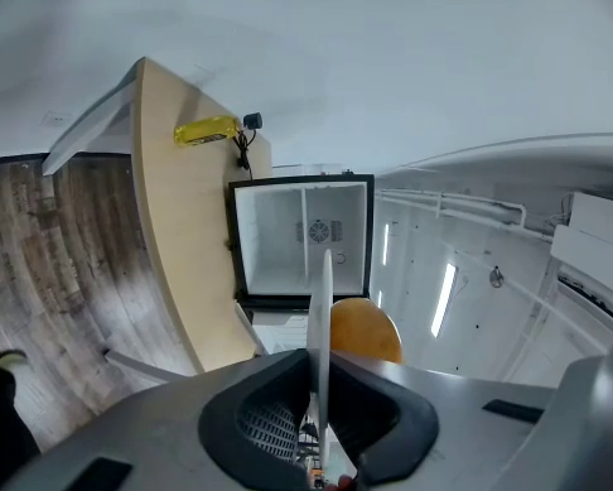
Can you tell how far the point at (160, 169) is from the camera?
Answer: Approximately 0.32 metres.
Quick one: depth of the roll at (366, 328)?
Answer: Approximately 0.13 metres.
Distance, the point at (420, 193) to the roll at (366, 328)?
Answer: Approximately 3.22 metres.
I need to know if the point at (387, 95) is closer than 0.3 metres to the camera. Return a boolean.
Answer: False
